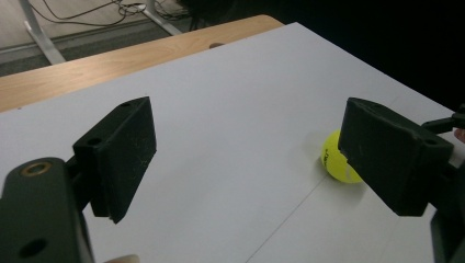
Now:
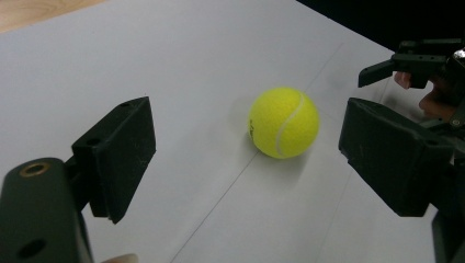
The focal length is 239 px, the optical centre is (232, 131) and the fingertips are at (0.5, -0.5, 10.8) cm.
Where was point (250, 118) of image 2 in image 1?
[325, 148]
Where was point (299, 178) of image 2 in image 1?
[361, 199]
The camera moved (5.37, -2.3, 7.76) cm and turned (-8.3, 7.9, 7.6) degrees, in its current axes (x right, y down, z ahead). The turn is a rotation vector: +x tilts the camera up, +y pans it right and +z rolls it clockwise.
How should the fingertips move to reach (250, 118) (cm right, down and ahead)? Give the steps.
In image 1: (325, 148)
Lens distortion: small
Corrected for the turn = (325, 148) rotated by (8.3, -7.9, -7.6) degrees = (288, 104)
Parallax in x = 288 - 250 = 38 px
Pixels from centre = 288 - 232 = 56 px
Depth = (focal length * move right - pixels from centre * move ahead) / parallax = (239 * 5.37 - 56 * 7.76) / 38 = (1283.43 - 434.56) / 38 = 848.87 / 38 = 22.3 cm
Right of the camera = (x - centre x) * depth / focal length = (250 - 232) * 22.3 / 239 = 1.7 cm
Down from the camera = (y - centre y) * depth / focal length = (118 - 131) * 22.3 / 239 = -1.2 cm
From the fingertips = (right, down, depth) - fingertips = (1.7, -1.2, 22.3) - (0.5, -0.5, 10.8) = (1.2, -0.7, 11.5) cm
Is that point where the fingertips would close? no
